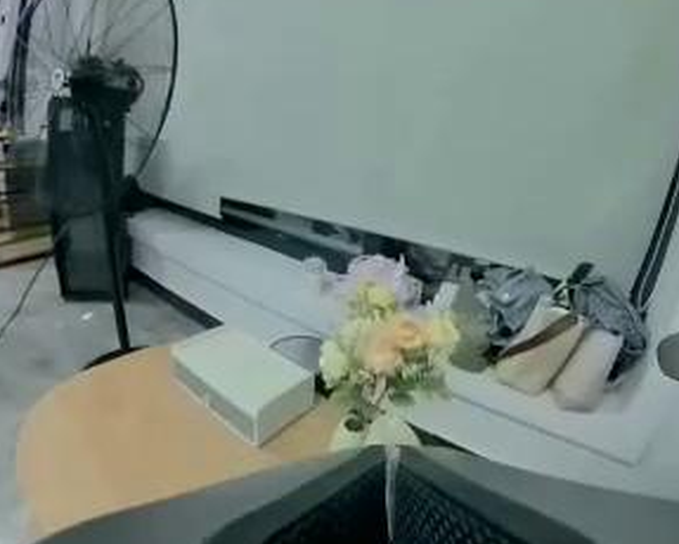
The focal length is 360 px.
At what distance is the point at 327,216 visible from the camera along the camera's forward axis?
1.340 m

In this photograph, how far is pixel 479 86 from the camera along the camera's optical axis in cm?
91.8

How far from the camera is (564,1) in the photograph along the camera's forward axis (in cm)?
71.9

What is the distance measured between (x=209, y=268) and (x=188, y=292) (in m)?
0.256

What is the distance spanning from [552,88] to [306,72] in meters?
0.855

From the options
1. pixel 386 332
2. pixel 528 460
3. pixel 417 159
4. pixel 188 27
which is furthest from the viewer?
pixel 188 27

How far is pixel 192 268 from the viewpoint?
1.621 m

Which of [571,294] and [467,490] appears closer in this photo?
[467,490]

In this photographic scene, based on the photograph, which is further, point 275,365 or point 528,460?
point 528,460

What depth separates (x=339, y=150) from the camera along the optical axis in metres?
1.237

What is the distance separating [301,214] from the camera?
1.409 m

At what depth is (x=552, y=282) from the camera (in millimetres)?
942

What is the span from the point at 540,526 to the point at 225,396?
55.6cm

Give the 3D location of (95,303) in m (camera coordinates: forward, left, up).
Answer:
(1.742, 1.297, -0.161)

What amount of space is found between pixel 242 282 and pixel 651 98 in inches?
59.28

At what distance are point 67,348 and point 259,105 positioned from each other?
130.9 cm

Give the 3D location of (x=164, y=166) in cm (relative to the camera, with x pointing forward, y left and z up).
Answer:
(192.1, 99.9, 59.3)

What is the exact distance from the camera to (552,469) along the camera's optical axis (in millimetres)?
820

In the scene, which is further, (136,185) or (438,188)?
(136,185)

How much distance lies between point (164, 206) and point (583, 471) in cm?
238.4

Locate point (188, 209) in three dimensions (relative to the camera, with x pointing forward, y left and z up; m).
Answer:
(1.951, 0.853, 0.351)

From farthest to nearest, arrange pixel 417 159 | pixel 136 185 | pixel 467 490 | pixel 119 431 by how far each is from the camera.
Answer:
pixel 136 185
pixel 417 159
pixel 119 431
pixel 467 490

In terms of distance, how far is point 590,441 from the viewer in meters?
0.737
